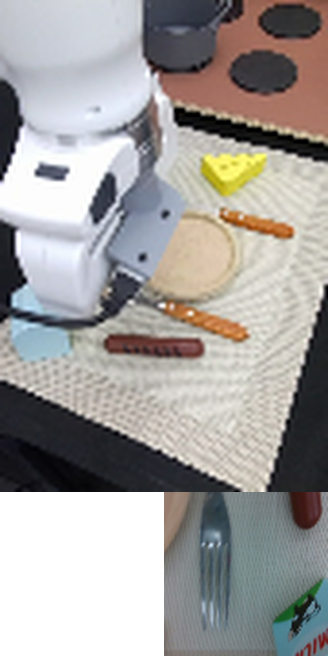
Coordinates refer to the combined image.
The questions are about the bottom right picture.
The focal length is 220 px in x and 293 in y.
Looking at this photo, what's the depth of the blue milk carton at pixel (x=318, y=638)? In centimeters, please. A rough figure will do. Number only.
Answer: 13
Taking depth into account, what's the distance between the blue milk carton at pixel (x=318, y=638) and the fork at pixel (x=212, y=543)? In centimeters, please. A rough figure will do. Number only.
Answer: 8
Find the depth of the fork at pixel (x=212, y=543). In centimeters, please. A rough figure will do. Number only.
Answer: 15
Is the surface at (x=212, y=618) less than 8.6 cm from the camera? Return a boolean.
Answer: false
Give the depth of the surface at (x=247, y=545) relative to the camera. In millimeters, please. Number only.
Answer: 160
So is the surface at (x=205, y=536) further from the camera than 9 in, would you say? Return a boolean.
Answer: false
